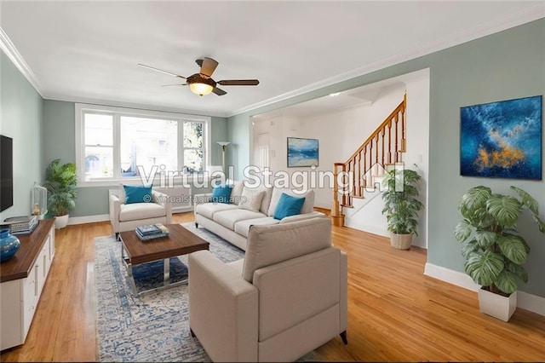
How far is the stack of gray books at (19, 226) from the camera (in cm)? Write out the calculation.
Endpoints: (0, 226), (38, 223)
Physical size ≈ 38.7 cm
Size in pixels = √((38 - 0)² + (226 - 223)²) = 38 px
Focal length ≈ 270 px
Distance = focal length × physical size / size in pixels = 270 × 38.7 / 38 = 275.0 cm
